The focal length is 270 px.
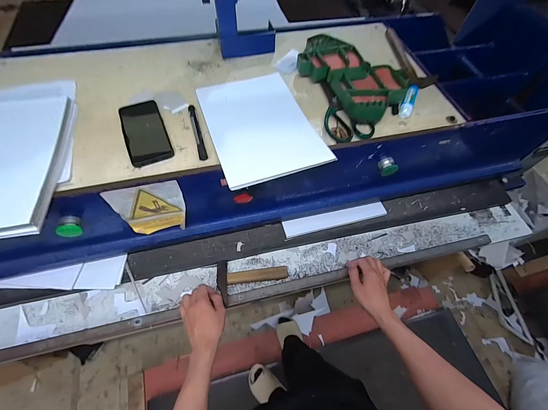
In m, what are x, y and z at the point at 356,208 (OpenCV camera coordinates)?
(0.238, 0.009, 0.763)

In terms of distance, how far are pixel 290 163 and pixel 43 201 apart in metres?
0.407

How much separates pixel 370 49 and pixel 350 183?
0.364 meters

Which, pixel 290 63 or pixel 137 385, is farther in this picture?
pixel 137 385

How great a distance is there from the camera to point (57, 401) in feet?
4.202

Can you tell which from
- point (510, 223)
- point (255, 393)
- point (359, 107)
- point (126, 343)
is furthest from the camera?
point (126, 343)

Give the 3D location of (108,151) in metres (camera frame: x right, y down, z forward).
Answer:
(-0.310, -0.100, 0.497)

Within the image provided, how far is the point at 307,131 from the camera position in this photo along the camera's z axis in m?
0.528

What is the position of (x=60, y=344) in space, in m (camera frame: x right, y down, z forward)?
(-0.443, 0.291, 0.552)

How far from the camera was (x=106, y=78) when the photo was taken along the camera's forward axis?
0.599 metres

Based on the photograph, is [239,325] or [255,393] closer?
[255,393]

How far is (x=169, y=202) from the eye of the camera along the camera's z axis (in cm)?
52.6

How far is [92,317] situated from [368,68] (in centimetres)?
84.0

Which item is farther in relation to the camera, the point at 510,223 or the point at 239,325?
the point at 239,325

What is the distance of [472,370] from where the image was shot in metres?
1.309

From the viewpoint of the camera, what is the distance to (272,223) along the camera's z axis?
68.8 cm

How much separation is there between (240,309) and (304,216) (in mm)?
1028

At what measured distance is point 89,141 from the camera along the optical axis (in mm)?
512

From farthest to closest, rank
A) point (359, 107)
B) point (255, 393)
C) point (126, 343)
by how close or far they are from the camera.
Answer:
point (126, 343) > point (255, 393) > point (359, 107)

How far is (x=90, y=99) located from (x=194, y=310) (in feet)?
1.637

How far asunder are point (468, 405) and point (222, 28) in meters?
0.823

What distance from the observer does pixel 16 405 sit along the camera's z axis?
4.511 feet

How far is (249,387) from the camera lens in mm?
1202
